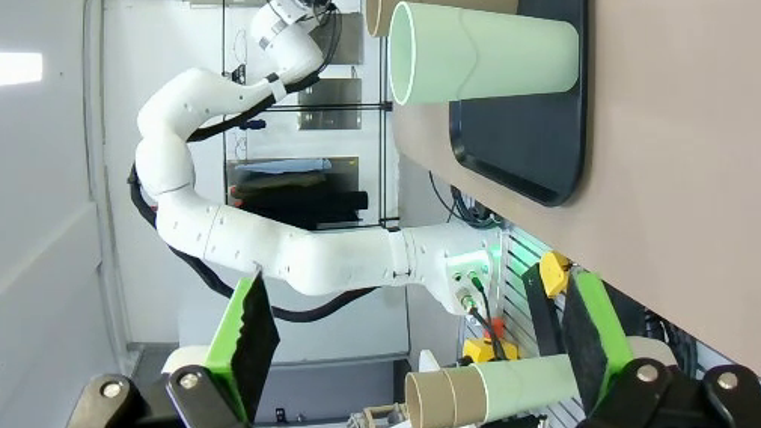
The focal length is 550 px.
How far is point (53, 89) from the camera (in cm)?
301.8
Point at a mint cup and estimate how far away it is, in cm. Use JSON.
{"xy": [452, 53], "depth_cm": 42.3}
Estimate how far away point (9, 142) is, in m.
2.392
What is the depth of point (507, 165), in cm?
61.9
